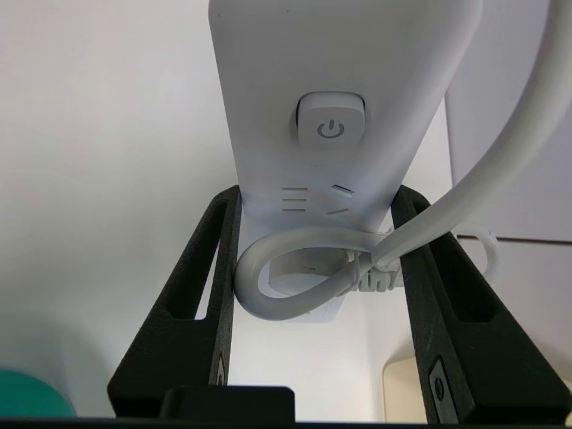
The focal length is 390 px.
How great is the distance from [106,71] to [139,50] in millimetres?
27

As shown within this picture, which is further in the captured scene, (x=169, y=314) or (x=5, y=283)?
(x=5, y=283)

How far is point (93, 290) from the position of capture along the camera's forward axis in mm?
245

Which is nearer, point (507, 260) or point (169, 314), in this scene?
point (169, 314)

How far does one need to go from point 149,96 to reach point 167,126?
0.074 ft

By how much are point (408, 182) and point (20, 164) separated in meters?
0.303

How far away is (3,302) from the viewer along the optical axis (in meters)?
0.224

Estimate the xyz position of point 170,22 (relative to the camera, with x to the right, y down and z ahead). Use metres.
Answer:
(-0.081, -0.135, 0.270)

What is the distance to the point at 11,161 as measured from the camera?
8.93 inches

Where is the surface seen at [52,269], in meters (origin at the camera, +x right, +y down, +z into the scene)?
(-0.144, 0.034, 0.236)

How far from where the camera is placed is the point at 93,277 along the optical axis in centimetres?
24.6

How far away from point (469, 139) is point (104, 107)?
289mm

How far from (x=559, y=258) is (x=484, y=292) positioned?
233mm

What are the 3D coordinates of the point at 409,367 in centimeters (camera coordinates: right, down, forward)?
(9.8, 12.3, 30.8)

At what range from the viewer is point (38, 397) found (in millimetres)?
208

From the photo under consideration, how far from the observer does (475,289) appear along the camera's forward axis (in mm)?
92

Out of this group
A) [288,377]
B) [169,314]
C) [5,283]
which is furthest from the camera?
[288,377]

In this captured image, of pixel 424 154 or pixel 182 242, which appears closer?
pixel 182 242

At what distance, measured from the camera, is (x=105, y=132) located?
0.250 meters

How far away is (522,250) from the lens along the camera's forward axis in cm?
29.7

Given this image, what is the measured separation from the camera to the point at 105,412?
0.247 metres

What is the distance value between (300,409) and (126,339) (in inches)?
5.87

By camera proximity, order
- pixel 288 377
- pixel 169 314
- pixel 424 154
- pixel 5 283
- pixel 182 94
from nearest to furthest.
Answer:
1. pixel 169 314
2. pixel 5 283
3. pixel 182 94
4. pixel 288 377
5. pixel 424 154
